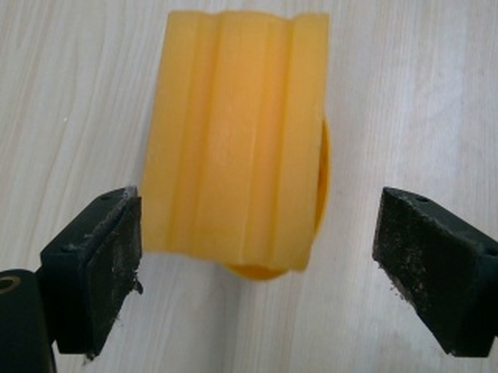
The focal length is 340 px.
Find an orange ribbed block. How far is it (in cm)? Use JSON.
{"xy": [229, 182], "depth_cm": 13.2}
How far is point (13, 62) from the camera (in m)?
0.253
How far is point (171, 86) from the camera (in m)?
0.143
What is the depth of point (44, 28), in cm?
25.5
